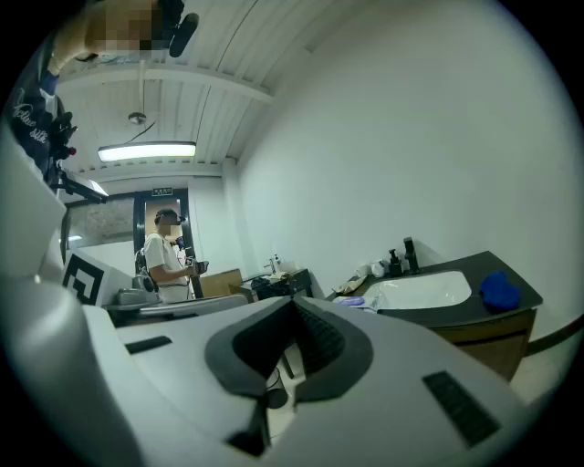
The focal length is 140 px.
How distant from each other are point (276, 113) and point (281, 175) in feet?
2.487

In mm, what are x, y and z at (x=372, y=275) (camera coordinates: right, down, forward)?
(499, 275, 757)

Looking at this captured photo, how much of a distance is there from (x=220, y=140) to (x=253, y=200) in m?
1.168

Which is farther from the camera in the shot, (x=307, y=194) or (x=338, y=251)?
(x=307, y=194)

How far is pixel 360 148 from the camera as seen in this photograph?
2.325ft

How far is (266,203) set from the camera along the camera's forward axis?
1573 millimetres

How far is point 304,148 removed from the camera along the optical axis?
1046mm

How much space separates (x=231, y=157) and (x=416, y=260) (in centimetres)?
283.4

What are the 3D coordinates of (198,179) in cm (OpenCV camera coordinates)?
(-167.2, -92.1, 209.4)

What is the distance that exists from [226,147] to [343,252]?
2364 mm

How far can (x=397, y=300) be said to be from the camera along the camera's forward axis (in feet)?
1.579

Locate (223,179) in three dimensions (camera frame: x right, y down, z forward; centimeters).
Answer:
(-123.8, -92.6, 223.3)

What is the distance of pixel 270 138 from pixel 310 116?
615 millimetres

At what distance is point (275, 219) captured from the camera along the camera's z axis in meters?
1.486

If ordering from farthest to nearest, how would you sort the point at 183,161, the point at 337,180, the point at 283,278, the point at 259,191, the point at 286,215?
1. the point at 183,161
2. the point at 259,191
3. the point at 286,215
4. the point at 283,278
5. the point at 337,180

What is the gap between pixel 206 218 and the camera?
203.7cm

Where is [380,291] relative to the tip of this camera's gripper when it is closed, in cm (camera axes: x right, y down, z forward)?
(45.1, 25.1, 47.7)

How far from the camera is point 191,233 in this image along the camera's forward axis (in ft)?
6.167

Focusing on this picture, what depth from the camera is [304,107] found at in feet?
3.161

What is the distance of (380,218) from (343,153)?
0.479 m

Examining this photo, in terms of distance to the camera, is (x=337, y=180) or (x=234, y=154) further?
(x=234, y=154)

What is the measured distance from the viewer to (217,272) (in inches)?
75.95

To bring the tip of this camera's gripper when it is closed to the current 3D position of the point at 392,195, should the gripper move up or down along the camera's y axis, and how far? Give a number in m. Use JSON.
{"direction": "up", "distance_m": 0.241}

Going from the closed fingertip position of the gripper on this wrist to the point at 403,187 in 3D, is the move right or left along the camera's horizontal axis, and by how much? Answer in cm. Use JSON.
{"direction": "right", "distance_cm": 58.3}

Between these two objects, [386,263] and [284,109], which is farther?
[284,109]

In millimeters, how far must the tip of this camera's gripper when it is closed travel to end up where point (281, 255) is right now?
1386

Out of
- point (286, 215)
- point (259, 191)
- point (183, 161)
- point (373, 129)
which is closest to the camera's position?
point (373, 129)
